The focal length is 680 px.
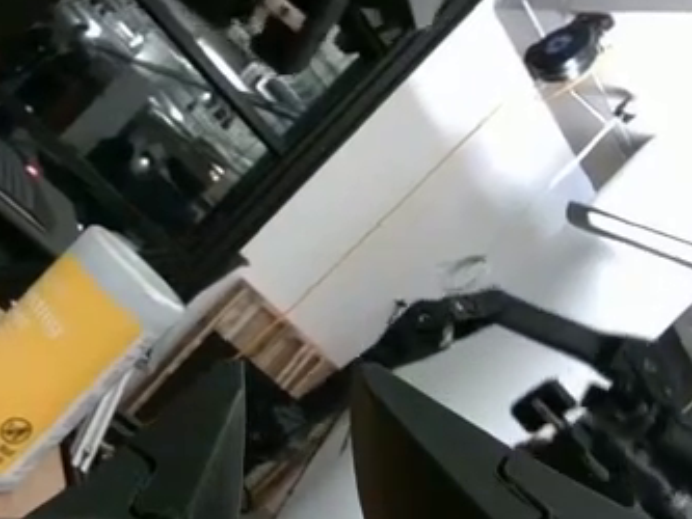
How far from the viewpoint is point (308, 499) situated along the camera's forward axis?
3.684m

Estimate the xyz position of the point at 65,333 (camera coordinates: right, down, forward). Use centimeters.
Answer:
(-21.4, 5.6, 48.5)

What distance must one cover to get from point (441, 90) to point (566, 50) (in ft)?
1.940

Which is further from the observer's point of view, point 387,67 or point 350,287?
point 350,287

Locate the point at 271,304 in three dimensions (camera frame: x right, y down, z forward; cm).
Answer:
(-40.9, 23.9, 357.0)

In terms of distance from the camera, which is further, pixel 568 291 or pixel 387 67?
pixel 568 291

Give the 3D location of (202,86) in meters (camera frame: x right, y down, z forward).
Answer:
(-0.774, -0.929, 3.546)

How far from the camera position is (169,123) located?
11.602 ft

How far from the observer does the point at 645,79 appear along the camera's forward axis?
355.0 cm

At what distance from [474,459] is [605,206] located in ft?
12.342

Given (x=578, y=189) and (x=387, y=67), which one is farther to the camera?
(x=578, y=189)

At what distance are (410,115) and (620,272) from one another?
144.4 centimetres

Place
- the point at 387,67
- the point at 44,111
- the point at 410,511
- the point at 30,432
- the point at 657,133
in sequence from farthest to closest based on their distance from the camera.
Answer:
1. the point at 657,133
2. the point at 44,111
3. the point at 387,67
4. the point at 30,432
5. the point at 410,511

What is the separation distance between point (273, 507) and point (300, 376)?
0.768m

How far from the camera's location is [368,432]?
0.310 feet

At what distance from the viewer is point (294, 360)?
3.743m

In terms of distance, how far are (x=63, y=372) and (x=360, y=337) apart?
128.17 inches

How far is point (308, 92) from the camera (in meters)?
3.734

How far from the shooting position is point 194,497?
0.199 ft

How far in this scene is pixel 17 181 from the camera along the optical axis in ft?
3.899

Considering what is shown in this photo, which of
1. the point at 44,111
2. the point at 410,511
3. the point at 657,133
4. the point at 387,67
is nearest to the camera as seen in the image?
the point at 410,511

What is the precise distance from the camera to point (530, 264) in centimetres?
386.6

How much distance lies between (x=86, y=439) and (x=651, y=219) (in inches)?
130.67
